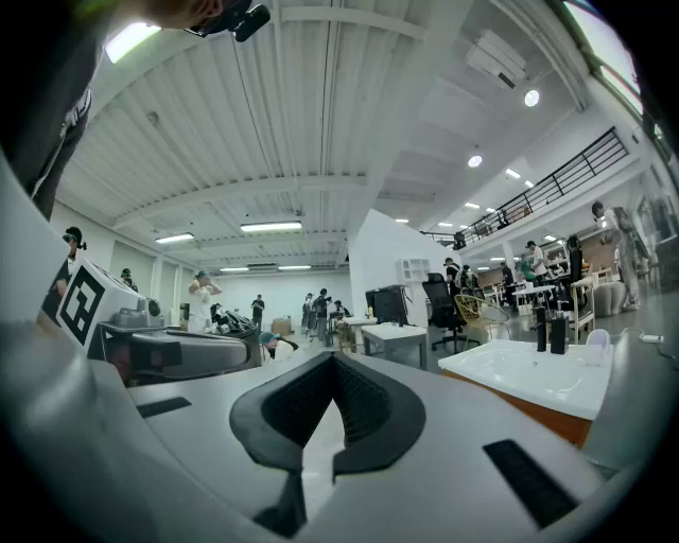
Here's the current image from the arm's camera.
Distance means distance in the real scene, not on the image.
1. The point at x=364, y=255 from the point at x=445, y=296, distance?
7.5 feet
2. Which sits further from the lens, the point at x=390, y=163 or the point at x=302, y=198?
the point at x=302, y=198
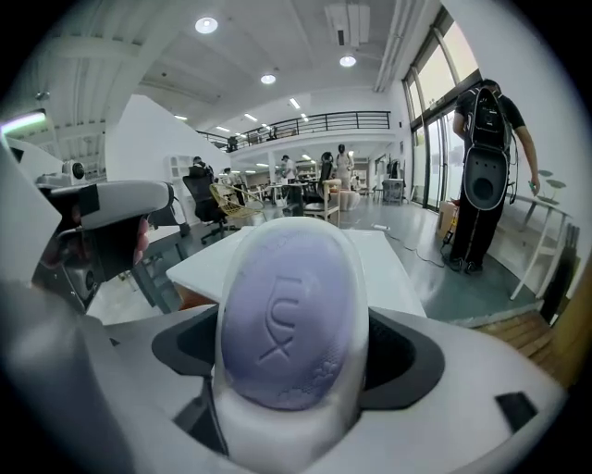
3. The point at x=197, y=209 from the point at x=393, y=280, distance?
7.1 feet
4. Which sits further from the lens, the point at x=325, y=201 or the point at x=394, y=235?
the point at x=394, y=235
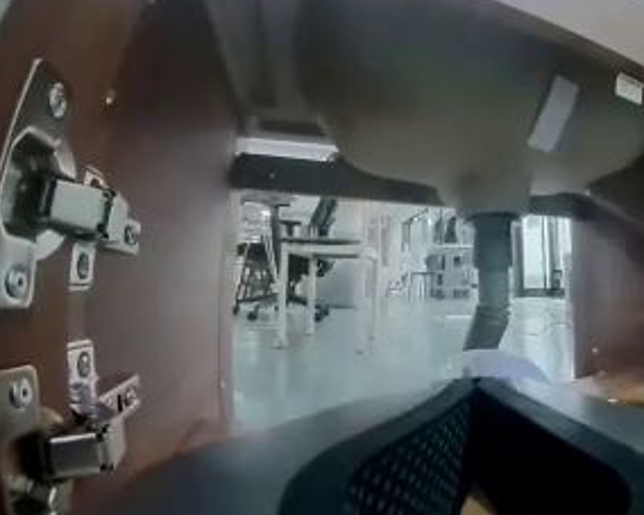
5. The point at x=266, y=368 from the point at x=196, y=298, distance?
2.7 feet
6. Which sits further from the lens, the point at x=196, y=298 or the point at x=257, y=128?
the point at x=257, y=128
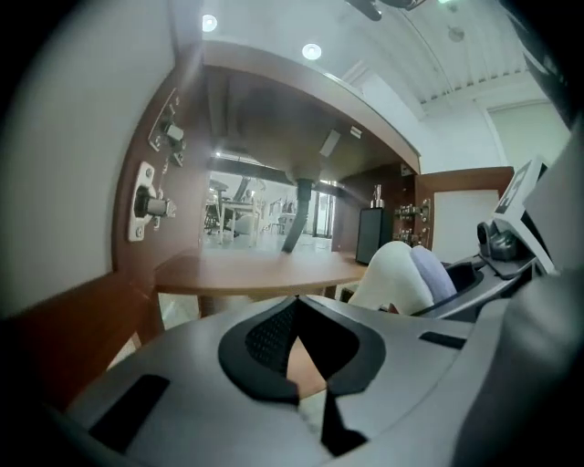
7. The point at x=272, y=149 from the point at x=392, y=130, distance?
0.9 feet
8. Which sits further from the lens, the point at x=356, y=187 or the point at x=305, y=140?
the point at x=356, y=187
